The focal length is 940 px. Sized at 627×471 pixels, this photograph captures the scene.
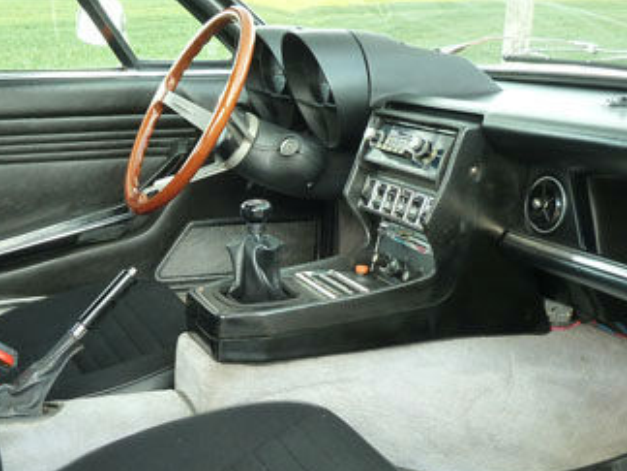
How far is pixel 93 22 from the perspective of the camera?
8.92 ft

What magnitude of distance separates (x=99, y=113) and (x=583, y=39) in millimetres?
1268

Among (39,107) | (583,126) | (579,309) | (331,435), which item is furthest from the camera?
(39,107)

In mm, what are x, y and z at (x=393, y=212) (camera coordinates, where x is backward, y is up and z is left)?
(-1982, 45, -163)

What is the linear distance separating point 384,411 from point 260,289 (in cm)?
35

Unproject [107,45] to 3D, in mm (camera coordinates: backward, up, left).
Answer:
(-2758, 554, 605)

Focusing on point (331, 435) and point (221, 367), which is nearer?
point (331, 435)

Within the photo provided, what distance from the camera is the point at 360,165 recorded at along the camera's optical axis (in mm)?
2170

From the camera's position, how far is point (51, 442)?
1.58 m

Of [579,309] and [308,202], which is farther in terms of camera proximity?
[308,202]

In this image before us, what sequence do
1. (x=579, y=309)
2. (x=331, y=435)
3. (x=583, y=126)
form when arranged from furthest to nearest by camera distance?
1. (x=579, y=309)
2. (x=583, y=126)
3. (x=331, y=435)

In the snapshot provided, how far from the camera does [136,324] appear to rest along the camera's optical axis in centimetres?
213

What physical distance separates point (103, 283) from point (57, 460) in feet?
3.36

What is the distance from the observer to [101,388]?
1.81 m

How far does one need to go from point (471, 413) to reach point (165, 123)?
125 centimetres

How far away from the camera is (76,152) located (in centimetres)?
262

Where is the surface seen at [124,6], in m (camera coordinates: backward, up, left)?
(-2.70, 0.65, 0.54)

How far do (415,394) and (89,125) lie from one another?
4.20 ft

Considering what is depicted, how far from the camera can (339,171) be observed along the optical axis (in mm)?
2440

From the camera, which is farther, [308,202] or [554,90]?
[308,202]

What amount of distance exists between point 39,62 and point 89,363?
1.15 meters

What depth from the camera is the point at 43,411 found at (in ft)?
5.38

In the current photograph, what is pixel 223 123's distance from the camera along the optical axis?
1.87 m
